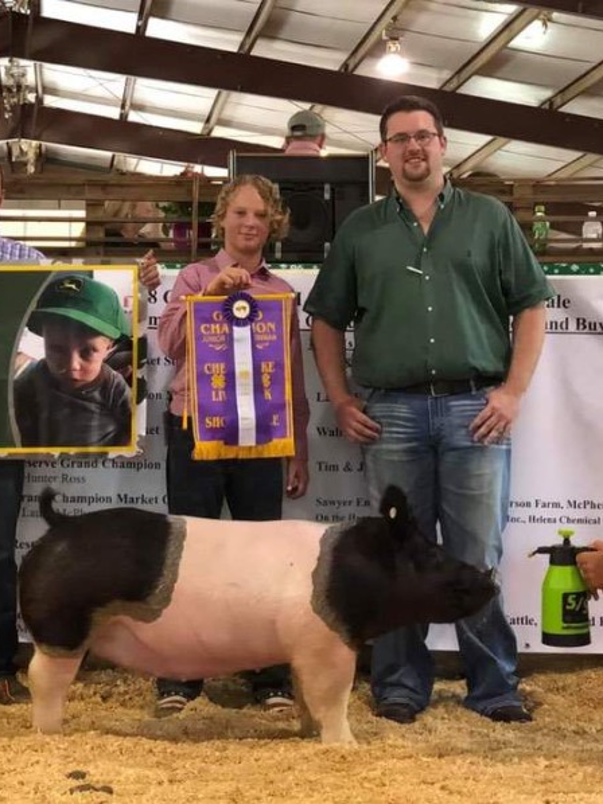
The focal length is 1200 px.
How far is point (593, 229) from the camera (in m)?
6.53
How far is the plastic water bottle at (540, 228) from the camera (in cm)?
574.6
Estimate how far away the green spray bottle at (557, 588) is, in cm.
346.1
